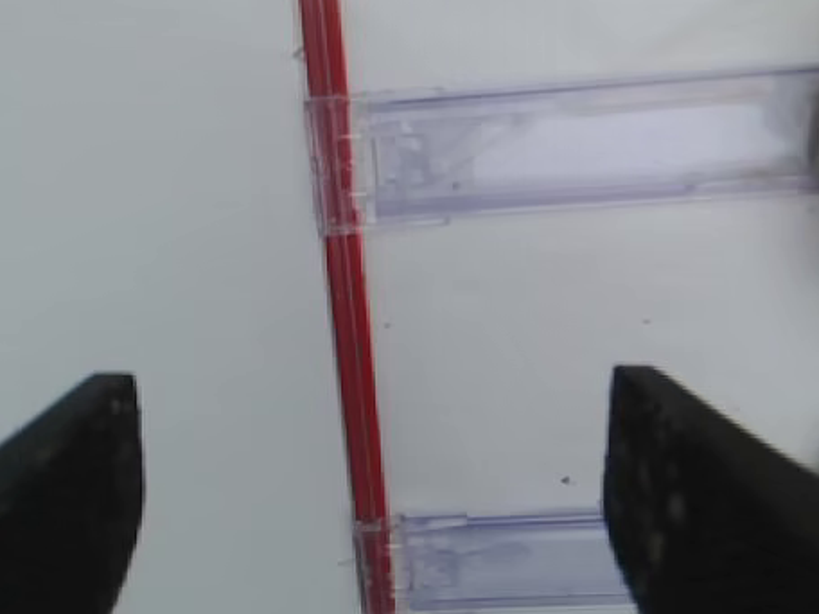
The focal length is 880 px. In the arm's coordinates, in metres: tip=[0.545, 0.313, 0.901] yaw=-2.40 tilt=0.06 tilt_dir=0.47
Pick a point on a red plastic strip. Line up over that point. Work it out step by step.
Red plastic strip: at (333, 218)
Going straight down, the gripper lands at: (394, 165)
Gap right in the image ≈ -0.017 m
Gap up in the image ≈ -0.016 m
Image right, in the arm's axes = (cos(yaw), sin(yaw)) = (cos(-2.40), sin(-2.40)) = (-0.737, -0.675)
Image up, in the arm's axes = (-sin(yaw), cos(yaw)) = (0.675, -0.737)
Move = gap right * image right + gap up * image up = -0.017 * (-0.737, -0.675) + (-0.016) * (0.675, -0.737) = (0.002, 0.023) m
Target = tip + move = (0.545, 0.313) + (0.002, 0.023) = (0.547, 0.336) m
Distance to move = sqrt(0.002^2 + 0.023^2) = 0.023 m
Already lined up (within 0.02 m)? 0.023 >= 0.02, so no
